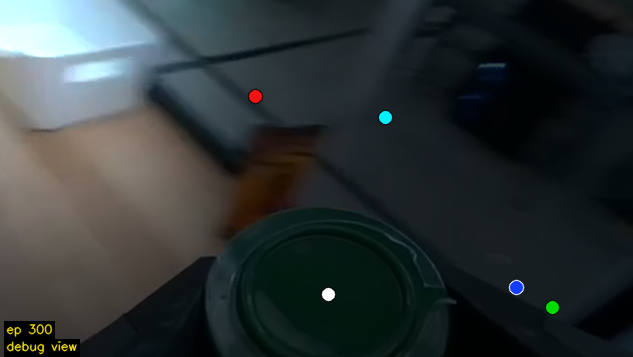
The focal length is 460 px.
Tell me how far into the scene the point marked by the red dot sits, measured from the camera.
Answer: 2.29m or so.
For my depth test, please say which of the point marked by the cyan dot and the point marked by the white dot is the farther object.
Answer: The point marked by the cyan dot is farther.
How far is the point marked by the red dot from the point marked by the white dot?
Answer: Looks like 2.27m.
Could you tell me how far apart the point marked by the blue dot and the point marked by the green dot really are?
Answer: Just about 0.15m.
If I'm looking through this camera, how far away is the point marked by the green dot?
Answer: Depth: 1.90m.
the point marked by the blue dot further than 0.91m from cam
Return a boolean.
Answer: True
